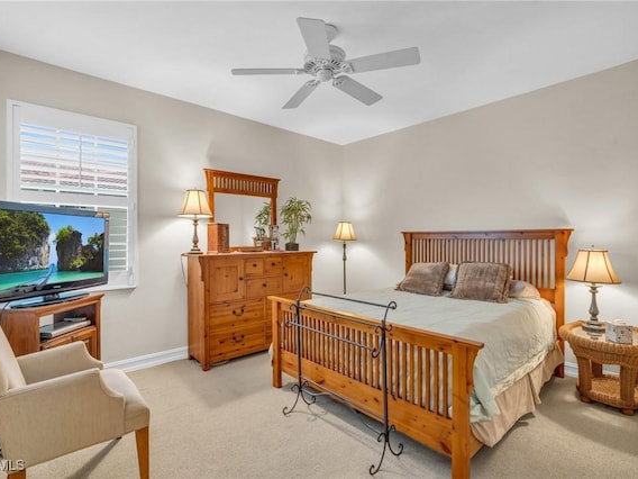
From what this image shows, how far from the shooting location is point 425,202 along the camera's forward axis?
446 cm

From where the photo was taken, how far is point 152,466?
1.92m

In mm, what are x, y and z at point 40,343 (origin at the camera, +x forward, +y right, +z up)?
(2166, -1819, -679)

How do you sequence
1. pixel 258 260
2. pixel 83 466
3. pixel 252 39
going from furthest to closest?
pixel 258 260
pixel 252 39
pixel 83 466

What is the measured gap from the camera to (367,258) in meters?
5.10

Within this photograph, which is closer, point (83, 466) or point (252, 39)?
point (83, 466)

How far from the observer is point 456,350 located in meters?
1.79

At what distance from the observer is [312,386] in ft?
8.88

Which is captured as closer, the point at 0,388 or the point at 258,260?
the point at 0,388

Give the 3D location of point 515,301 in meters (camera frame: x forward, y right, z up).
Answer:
(3.10, 1.73, -0.55)

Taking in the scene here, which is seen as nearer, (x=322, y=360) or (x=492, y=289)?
(x=322, y=360)

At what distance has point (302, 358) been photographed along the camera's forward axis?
109 inches

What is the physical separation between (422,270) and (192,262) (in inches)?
97.2

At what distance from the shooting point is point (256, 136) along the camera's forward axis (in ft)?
14.3

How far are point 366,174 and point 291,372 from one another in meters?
3.20

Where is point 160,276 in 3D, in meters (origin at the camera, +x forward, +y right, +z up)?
(3.51, -1.66, -0.38)

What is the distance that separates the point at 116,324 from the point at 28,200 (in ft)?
4.31

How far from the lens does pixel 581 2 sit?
2.28 metres

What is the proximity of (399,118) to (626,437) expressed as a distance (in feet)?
11.8

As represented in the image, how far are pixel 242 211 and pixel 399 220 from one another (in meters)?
2.12

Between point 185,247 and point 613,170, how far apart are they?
4.18m

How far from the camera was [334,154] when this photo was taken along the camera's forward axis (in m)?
5.34

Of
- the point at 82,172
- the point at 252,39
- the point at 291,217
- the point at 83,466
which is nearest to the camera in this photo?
the point at 83,466
